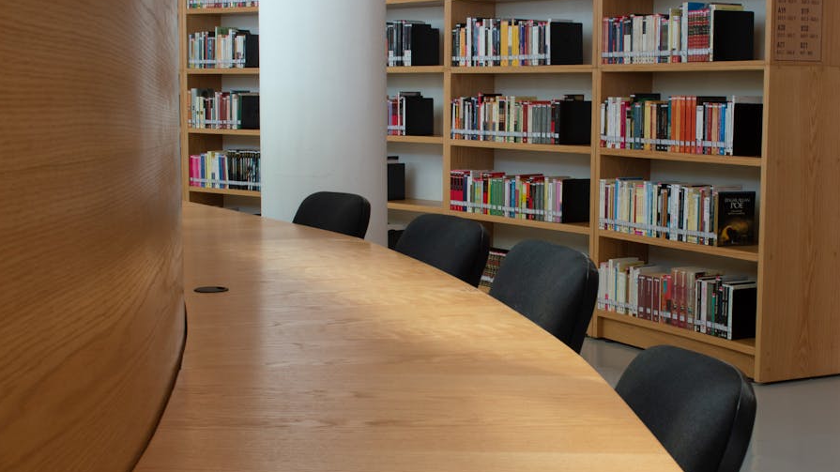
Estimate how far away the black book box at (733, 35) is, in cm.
533.2
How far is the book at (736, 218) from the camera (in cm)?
536.3
